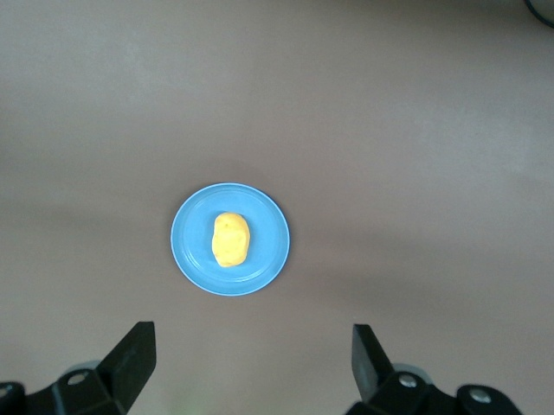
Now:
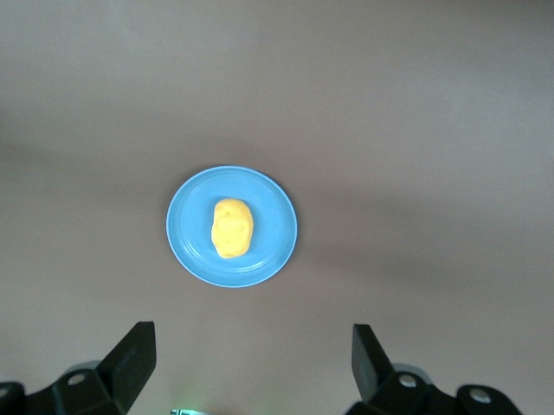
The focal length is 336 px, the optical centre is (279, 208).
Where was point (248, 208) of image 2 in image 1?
[245, 221]
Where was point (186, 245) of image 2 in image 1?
[188, 255]
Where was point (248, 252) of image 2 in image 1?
[245, 262]
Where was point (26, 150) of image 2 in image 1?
[46, 169]
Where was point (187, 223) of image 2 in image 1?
[189, 235]
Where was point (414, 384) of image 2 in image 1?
on the gripper
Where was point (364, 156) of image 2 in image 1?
[349, 173]
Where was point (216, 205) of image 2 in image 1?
[216, 218]
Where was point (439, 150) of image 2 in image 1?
[415, 168]
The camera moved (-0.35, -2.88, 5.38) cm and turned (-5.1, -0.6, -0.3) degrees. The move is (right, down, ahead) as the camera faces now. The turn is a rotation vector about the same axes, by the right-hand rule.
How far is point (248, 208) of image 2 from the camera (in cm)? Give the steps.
Same point in image 1: (245, 221)
Lens distortion: small
With the camera's turn undone = (245, 221) rotated by (5.1, 0.6, 0.3) degrees = (249, 191)
Shift in y = 191 - 208 = -17 px
Pixels from centre = 191 - 208 = -17 px
Depth = (focal length * move down - pixels from centre * move ahead) / shift = (336 * (-2.88) - (-17) * 5.38) / (-17) = (-967.68 - (-91.46)) / (-17) = -876.22 / (-17) = 51.5 cm
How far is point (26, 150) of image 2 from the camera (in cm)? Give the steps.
Same point in image 1: (46, 169)
Lens distortion: small
With the camera's turn undone = (46, 169) rotated by (5.1, 0.6, 0.3) degrees = (48, 137)
Shift in x = 48 - 26 = 22 px
Pixels from centre = 48 - 279 = -231 px
Depth = (focal length * move right - pixels from centre * move ahead) / shift = (336 * (-0.35) - (-231) * 5.38) / 22 = (-117.6 - (-1242.78)) / 22 = 1125.18 / 22 = 51.1 cm
